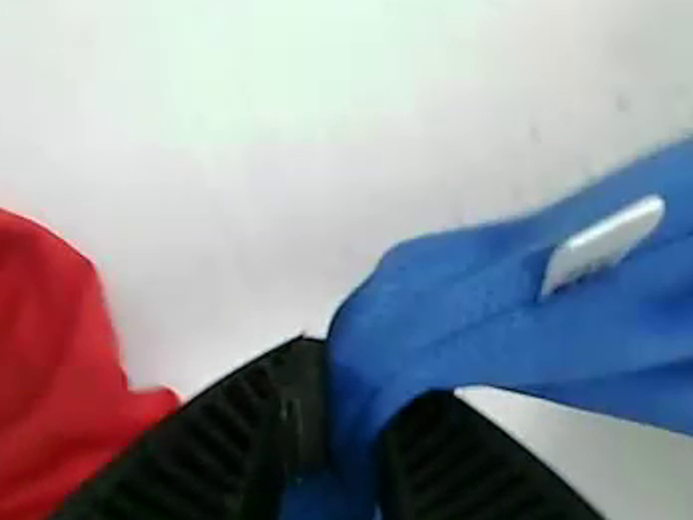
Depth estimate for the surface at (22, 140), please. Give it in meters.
About 0.401 m from the camera.
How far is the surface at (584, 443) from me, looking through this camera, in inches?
That's 12.3 in.
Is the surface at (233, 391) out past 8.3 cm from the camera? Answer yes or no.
Yes
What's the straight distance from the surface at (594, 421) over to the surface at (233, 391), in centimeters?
Just about 22.1 cm.
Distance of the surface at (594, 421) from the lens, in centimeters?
Estimated at 31.3 cm.
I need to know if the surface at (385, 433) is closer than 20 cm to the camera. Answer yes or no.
Yes
